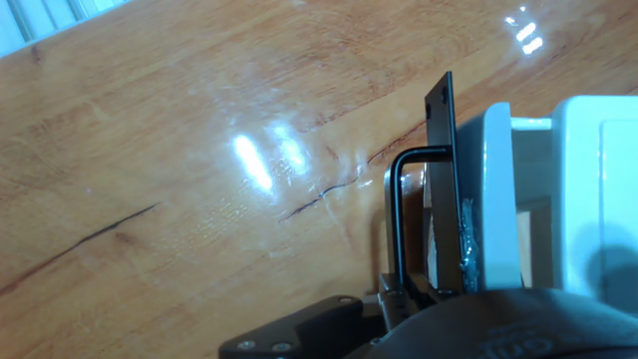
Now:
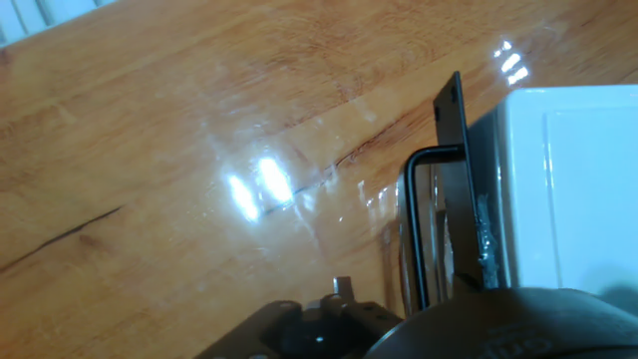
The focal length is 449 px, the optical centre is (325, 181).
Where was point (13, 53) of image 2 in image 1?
[44, 49]
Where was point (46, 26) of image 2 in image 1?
[75, 21]
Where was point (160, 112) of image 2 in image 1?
[192, 109]
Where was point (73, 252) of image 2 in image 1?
[110, 249]
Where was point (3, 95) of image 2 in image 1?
[35, 92]
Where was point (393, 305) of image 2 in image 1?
hidden
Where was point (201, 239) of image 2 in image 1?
[235, 236]
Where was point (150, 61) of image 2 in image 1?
[180, 57]
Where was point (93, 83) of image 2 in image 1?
[125, 80]
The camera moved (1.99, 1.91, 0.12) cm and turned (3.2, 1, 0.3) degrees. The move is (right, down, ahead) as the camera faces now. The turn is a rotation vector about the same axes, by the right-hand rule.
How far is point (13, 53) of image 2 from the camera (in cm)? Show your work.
In image 1: (44, 49)
Lens distortion: small
Corrected for the turn = (44, 49) rotated by (-3.2, -1, -0.3) degrees = (37, 76)
Disparity in x = 37 − 13 = 24 px
Pixels from centre = 37 − 325 = -288 px
Depth = (focal length × move right − pixels from centre × move ahead) ÷ disparity = (449 × 1.99 − (-288) × 0.12) ÷ 24 = (893.51 − (-34.56)) ÷ 24 = 928.07 ÷ 24 = 38.7 cm
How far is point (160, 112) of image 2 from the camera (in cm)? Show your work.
In image 1: (192, 109)
Lens distortion: small
Corrected for the turn = (192, 109) rotated by (-3.2, -1, -0.3) degrees = (184, 135)
Disparity in x = 184 − 160 = 24 px
Pixels from centre = 184 − 325 = -141 px
Depth = (focal length × move right − pixels from centre × move ahead) ÷ disparity = (449 × 1.99 − (-141) × 0.12) ÷ 24 = (893.51 − (-16.92)) ÷ 24 = 910.43 ÷ 24 = 37.9 cm
